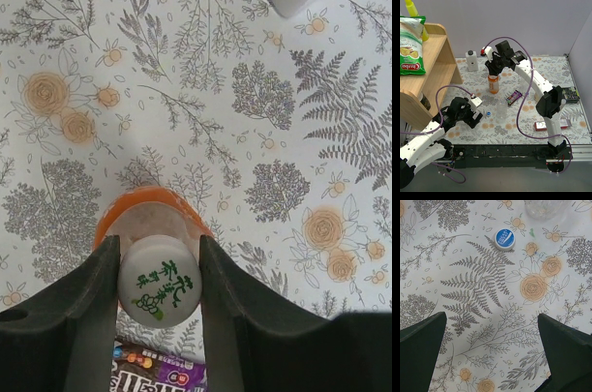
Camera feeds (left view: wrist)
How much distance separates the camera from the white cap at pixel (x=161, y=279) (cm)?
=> about 12.5 centimetres
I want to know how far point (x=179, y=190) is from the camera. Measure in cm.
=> about 35.3 centimetres
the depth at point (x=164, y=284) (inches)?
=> about 4.9 inches
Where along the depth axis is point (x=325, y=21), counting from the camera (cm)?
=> about 36.8 centimetres
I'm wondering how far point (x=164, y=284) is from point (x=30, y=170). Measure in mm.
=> about 254 millimetres
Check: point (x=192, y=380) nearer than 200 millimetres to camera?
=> no
